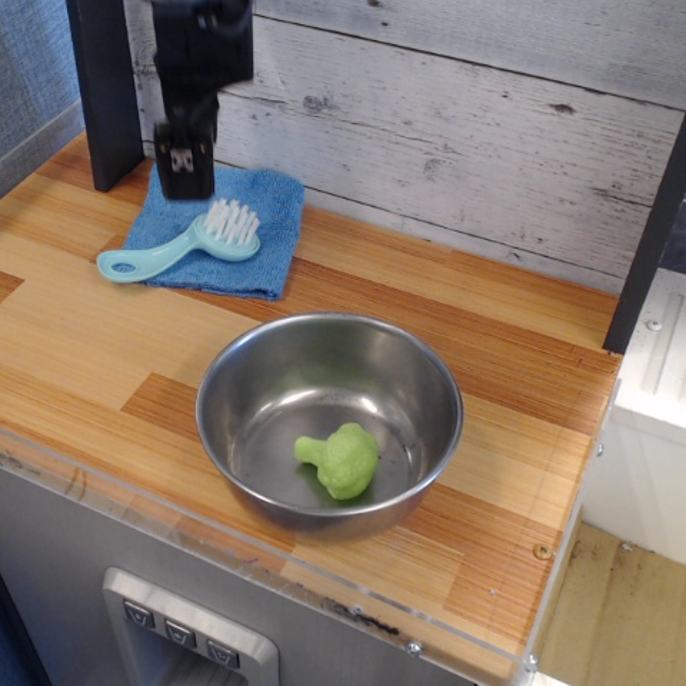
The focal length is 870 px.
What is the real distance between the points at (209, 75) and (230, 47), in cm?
1.9
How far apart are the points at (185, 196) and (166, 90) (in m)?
0.061
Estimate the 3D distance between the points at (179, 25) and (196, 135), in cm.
5.1
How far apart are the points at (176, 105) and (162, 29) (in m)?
0.036
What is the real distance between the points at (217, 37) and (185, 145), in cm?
5.3
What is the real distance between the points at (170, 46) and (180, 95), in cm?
2.4
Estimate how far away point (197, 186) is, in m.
0.463
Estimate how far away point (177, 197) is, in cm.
46.8
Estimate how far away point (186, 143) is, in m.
0.426
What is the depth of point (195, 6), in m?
0.408
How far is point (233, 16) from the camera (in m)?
0.412
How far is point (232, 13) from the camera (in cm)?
41.1
